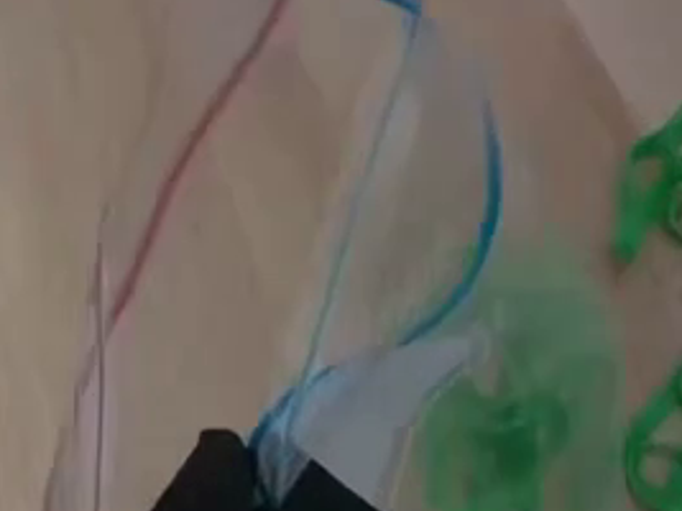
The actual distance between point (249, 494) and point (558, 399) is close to 19 centimetres.
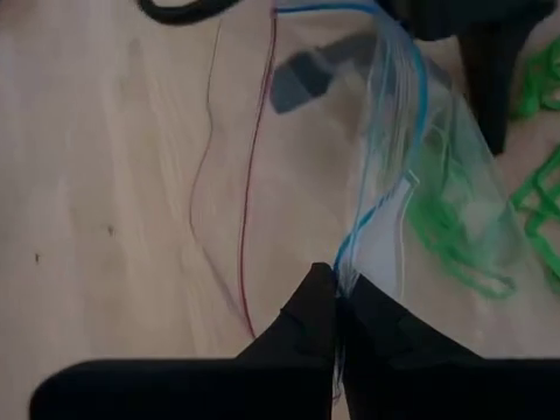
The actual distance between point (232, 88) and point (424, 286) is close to 19 centimetres.
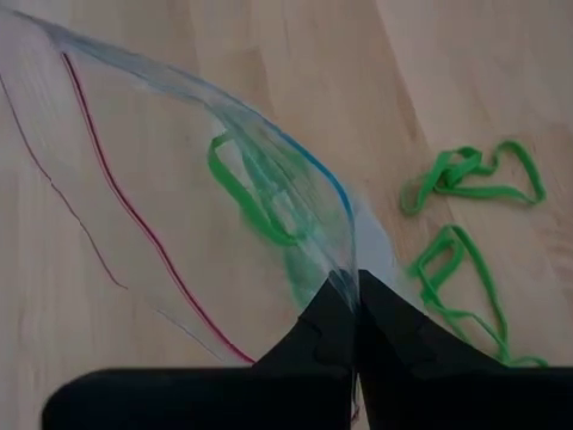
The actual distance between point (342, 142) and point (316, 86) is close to 4 centimetres.
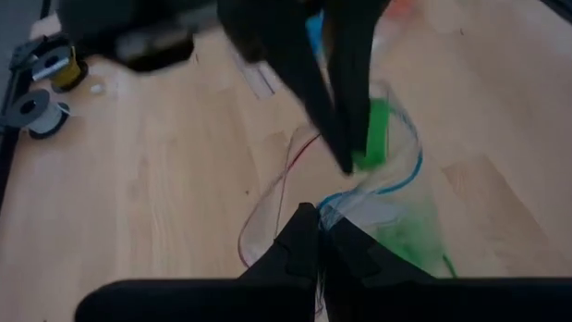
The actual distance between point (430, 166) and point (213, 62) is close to 32 centimetres.
